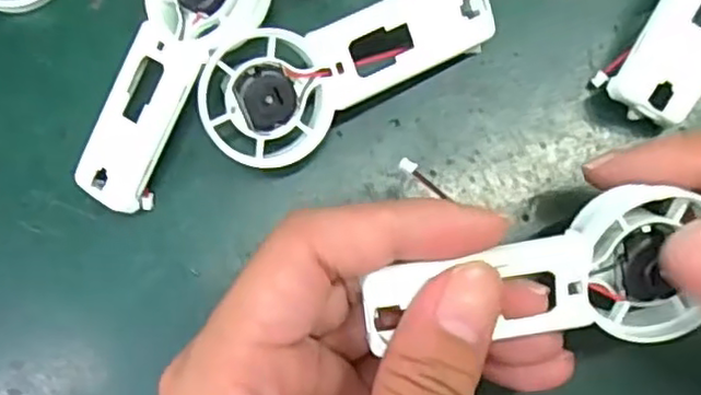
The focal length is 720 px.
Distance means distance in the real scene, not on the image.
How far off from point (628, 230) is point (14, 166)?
0.189m

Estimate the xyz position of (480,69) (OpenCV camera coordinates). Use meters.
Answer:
(0.041, -0.041, 0.238)

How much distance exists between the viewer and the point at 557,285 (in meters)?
0.185

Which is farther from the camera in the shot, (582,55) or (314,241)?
(582,55)

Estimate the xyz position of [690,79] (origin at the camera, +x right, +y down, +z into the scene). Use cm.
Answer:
(9.7, -3.4, 22.3)

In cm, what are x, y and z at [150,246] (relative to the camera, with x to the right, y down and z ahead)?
(-6.7, 1.6, 23.3)

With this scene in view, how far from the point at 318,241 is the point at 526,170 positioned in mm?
93

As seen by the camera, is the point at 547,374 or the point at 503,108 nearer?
the point at 547,374

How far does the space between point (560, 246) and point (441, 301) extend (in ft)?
0.116

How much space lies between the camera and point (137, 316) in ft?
0.778

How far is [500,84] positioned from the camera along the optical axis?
23.8cm

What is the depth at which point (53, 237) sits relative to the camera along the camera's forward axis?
234 mm

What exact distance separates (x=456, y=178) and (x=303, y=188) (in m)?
0.049

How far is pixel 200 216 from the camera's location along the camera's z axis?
235 millimetres

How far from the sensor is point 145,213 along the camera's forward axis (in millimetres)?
231

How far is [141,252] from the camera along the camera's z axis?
0.233 m

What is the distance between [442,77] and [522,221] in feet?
0.172

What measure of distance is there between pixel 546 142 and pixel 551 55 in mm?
28

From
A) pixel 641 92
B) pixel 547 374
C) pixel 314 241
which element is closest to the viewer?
pixel 314 241

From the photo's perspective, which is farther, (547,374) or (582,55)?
(582,55)

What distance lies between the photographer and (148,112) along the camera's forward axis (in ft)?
0.705

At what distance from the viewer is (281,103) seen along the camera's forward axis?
211 millimetres

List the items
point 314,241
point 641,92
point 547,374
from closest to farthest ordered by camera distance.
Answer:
point 314,241
point 547,374
point 641,92
